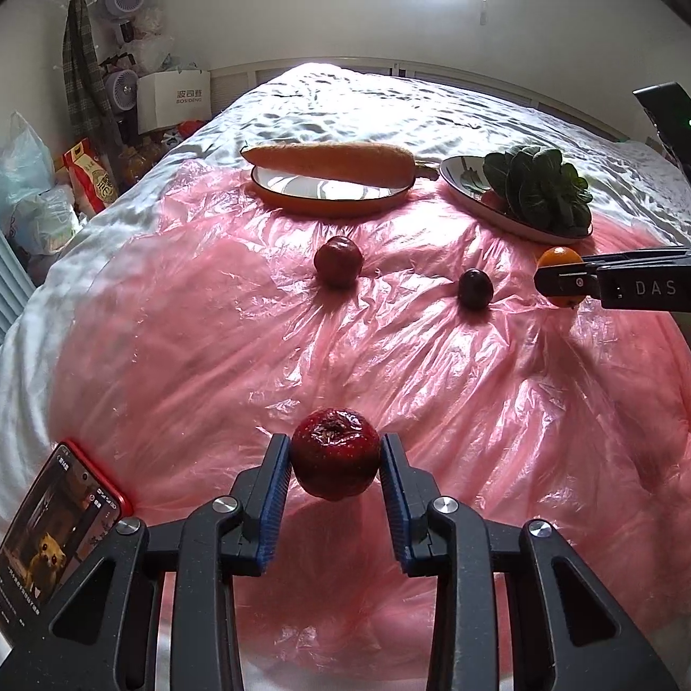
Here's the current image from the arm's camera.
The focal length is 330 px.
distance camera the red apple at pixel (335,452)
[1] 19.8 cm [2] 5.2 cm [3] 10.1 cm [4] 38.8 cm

3

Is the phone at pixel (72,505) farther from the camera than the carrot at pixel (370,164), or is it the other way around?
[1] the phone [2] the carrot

2

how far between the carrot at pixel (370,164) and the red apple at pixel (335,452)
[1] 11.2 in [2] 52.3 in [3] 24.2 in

1

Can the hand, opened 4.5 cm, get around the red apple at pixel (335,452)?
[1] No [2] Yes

2

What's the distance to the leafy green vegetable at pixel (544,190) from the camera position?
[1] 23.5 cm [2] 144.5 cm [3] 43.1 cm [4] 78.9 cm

1

